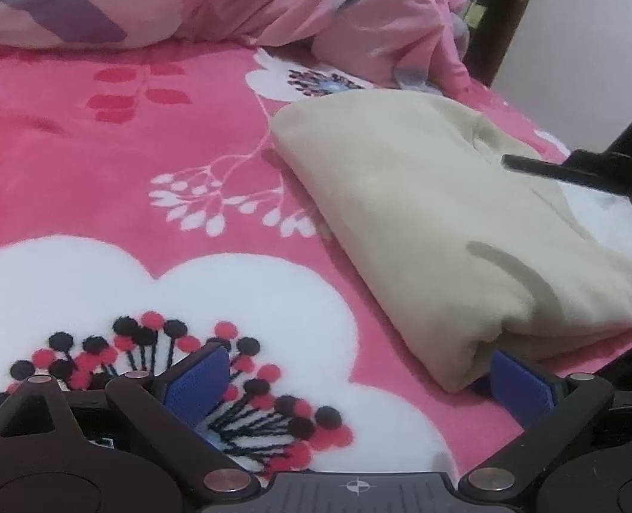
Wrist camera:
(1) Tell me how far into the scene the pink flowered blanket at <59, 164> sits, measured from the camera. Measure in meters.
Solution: ~0.246 m
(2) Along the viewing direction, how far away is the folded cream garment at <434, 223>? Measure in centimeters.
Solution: ~21.3 cm
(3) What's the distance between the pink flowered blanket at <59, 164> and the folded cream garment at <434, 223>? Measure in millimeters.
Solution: ~228 mm
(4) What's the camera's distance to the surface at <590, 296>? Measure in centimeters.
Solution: ~20.8 cm
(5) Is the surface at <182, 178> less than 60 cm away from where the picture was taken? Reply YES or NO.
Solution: YES
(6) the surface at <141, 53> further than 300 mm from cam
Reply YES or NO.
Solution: YES
